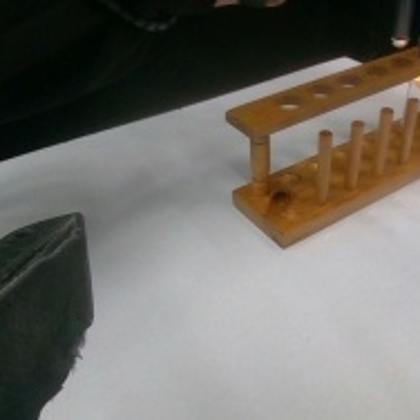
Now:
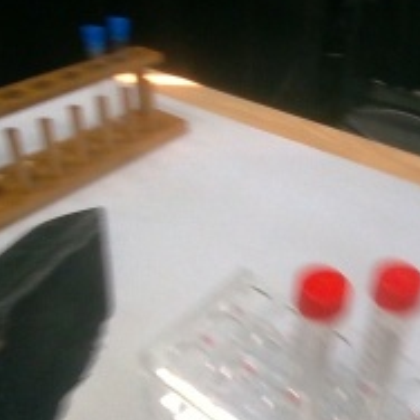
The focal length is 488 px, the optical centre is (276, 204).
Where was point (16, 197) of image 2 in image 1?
[310, 208]
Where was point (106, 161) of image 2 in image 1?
[401, 175]
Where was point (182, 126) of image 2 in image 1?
out of view
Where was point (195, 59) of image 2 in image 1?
hidden
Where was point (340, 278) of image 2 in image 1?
out of view
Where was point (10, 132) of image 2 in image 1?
[324, 136]
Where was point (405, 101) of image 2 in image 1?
out of view
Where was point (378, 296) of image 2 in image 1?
out of view
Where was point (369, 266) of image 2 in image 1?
out of view
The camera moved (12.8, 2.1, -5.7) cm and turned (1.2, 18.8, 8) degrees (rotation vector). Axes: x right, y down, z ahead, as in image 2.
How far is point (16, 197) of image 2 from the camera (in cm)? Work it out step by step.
Match in image 1: (310, 208)
Lens distortion: small
With the camera's turn undone = (310, 208) rotated by (-1.2, -18.8, -8) degrees = (148, 225)
Parallax in x = 148 − 16 = 132 px
Pixels from centre = 148 − 276 = -128 px
Depth = (focal length × move right − pixels from centre × move ahead) / parallax = (488 × 12.8 − (-128) × (-5.7)) / 132 = (6246.4 − 729.6) / 132 = 5516.8 / 132 = 41.8 cm
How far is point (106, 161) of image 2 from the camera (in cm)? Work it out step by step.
Match in image 1: (401, 175)
Lens distortion: small
With the camera's turn undone = (401, 175) rotated by (-1.2, -18.8, -8) degrees = (234, 180)
Parallax in x = 234 − 106 = 128 px
Pixels from centre = 234 − 276 = -42 px
Depth = (focal length × move right − pixels from centre × move ahead) / parallax = (488 × 12.8 − (-42) × (-5.7)) / 128 = (6246.4 − 239.4) / 128 = 6007 / 128 = 46.9 cm
